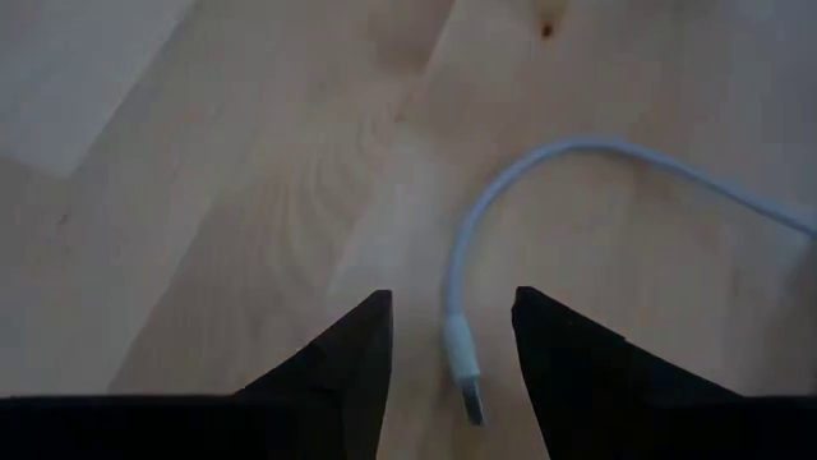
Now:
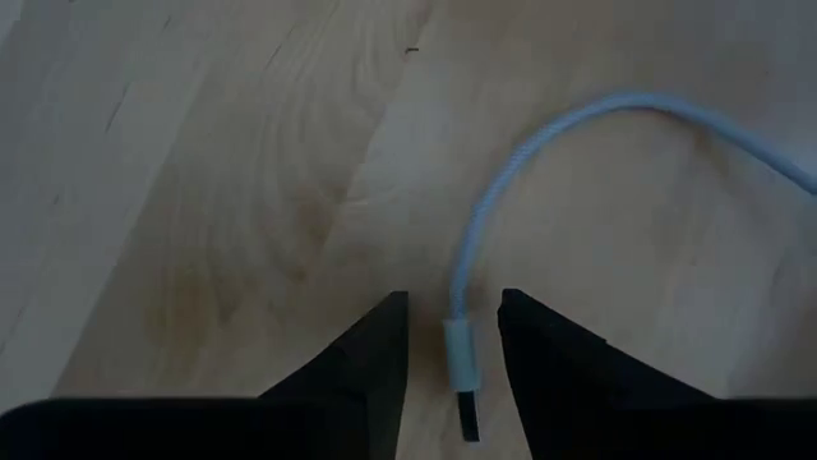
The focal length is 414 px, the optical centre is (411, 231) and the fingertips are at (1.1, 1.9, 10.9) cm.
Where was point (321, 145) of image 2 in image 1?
[333, 192]
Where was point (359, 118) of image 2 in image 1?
[363, 170]
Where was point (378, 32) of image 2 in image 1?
[376, 109]
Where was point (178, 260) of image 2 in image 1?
[215, 287]
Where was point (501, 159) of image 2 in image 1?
[474, 193]
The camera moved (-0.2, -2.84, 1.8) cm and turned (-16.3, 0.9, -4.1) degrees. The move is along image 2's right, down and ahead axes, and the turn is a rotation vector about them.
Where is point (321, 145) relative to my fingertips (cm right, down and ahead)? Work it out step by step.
Same point in image 1: (333, 192)
Lens distortion: small
Without the rotation = (333, 192) rotated by (16.3, -0.9, 4.1) degrees = (328, 60)
Parallax in y = 60 - 145 = -85 px
Pixels from centre = 60 - 231 = -171 px
Depth = (focal length * move down - pixels from centre * move ahead) / parallax = (414 * (-2.84) - (-171) * 1.8) / (-85) = (-1175.76 - (-307.8)) / (-85) = -867.96 / (-85) = 10.2 cm
Right of the camera = (x - centre x) * depth / focal length = (321 - 411) * 10.2 / 414 = -2.2 cm
Down from the camera = (y - centre y) * depth / focal length = (145 - 231) * 10.2 / 414 = -2.1 cm
Offset = (right, down, depth) - fingertips = (-2.2, -2.1, 10.2) - (1.1, 1.9, 10.9) = (-3.3, -4.0, -0.7) cm
Between the fingers? no
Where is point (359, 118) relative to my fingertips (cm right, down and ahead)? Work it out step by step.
Same point in image 1: (363, 170)
Lens distortion: small
Without the rotation = (363, 170) rotated by (16.3, -0.9, 4.1) degrees = (361, 37)
Parallax in y = 37 - 118 = -81 px
Pixels from centre = 37 - 231 = -194 px
Depth = (focal length * move down - pixels from centre * move ahead) / parallax = (414 * (-2.84) - (-194) * 1.8) / (-81) = (-1175.76 - (-349.2)) / (-81) = -826.56 / (-81) = 10.2 cm
Right of the camera = (x - centre x) * depth / focal length = (359 - 411) * 10.2 / 414 = -1.3 cm
Down from the camera = (y - centre y) * depth / focal length = (118 - 231) * 10.2 / 414 = -2.8 cm
Offset = (right, down, depth) - fingertips = (-1.3, -2.8, 10.2) - (1.1, 1.9, 10.9) = (-2.4, -4.7, -0.7) cm
Between the fingers? no
